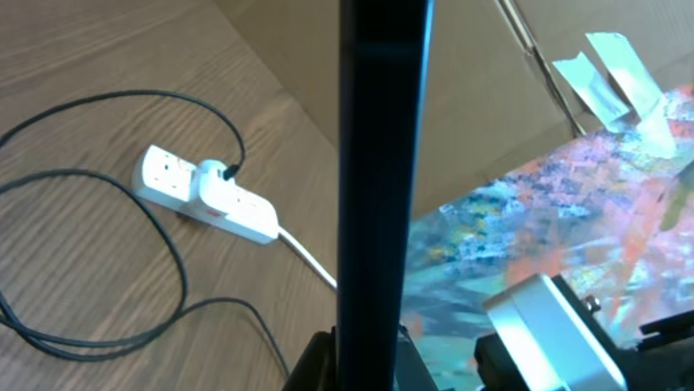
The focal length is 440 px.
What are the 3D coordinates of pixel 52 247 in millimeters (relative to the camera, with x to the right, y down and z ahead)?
(-259, 46, 377)

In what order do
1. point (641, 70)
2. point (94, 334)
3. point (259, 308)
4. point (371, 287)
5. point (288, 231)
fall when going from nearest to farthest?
point (371, 287), point (94, 334), point (259, 308), point (288, 231), point (641, 70)

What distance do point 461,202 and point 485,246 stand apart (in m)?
0.154

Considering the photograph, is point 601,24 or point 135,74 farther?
point 601,24

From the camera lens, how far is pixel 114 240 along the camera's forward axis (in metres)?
0.428

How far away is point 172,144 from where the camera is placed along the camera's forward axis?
561mm

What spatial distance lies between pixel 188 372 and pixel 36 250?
7.05 inches

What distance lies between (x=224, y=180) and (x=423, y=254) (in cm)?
73.3

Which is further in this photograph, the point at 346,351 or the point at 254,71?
the point at 254,71

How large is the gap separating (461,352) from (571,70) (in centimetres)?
87.6

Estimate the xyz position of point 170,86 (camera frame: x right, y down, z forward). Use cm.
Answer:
(-25.1, -15.5, 61.3)

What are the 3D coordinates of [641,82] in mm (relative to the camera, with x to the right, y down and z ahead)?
(572, -220, 840)

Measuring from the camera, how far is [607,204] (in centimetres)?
101.1

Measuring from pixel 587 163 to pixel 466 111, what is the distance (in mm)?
307

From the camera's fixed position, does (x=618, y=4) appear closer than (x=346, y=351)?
No

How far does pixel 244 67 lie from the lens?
2.673ft

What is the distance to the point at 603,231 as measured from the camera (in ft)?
3.447

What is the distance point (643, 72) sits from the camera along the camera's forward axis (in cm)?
83.1

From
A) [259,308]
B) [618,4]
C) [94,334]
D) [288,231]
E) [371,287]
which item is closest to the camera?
[371,287]

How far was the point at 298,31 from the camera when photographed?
33.86 inches

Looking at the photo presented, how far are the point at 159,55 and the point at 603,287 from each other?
3.850 feet

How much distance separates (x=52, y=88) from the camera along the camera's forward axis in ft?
1.486

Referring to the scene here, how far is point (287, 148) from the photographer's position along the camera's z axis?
2.625 ft
